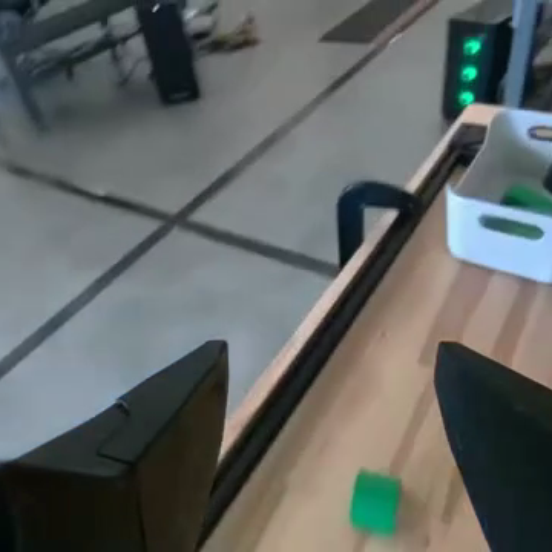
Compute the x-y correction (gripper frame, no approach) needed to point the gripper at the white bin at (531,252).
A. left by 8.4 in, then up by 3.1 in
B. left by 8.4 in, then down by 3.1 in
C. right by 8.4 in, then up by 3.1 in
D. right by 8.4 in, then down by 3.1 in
D
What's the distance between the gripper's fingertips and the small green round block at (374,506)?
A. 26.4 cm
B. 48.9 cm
A
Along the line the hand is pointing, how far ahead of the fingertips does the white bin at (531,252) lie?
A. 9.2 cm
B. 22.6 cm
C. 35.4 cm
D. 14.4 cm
C
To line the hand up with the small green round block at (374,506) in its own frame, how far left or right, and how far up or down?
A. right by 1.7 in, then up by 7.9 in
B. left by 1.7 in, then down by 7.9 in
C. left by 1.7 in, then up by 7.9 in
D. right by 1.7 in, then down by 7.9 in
D
